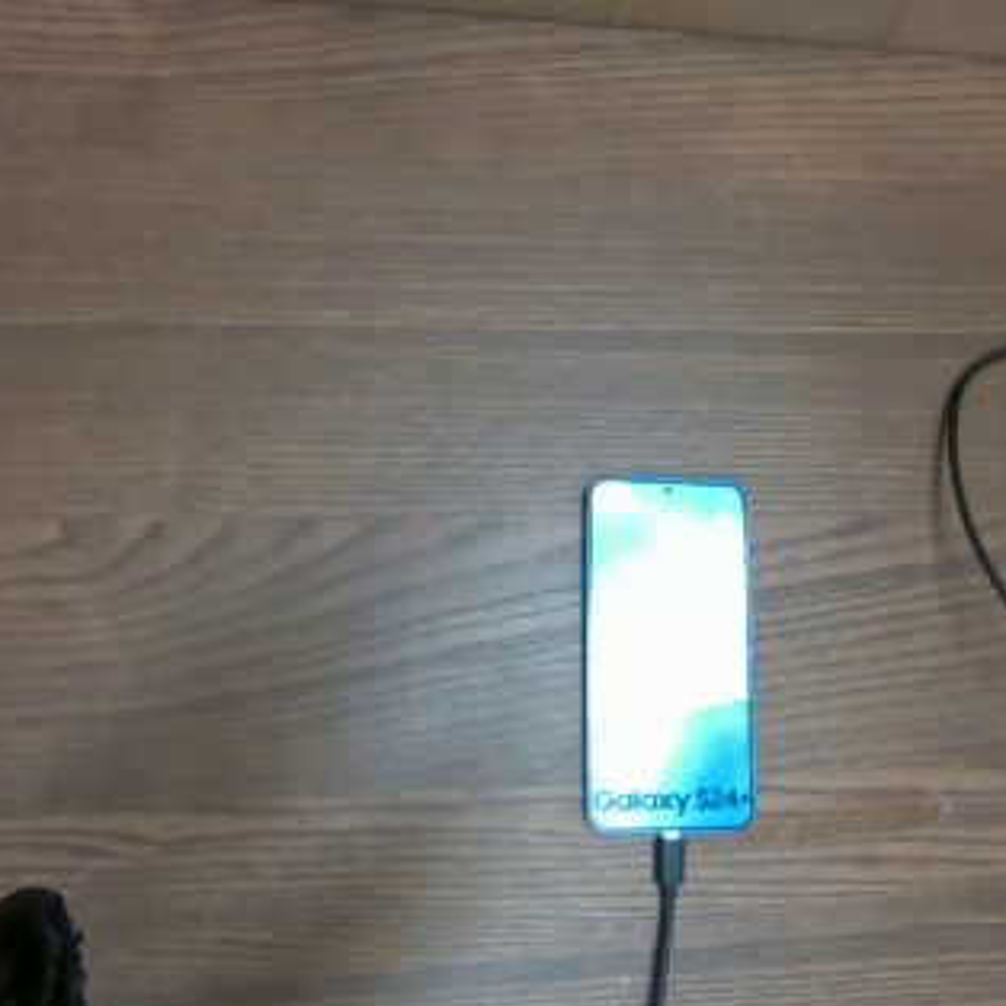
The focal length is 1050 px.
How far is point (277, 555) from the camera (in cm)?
45.5
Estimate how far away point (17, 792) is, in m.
0.420
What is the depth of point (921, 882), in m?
0.481
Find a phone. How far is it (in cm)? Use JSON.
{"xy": [667, 527], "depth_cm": 47.9}
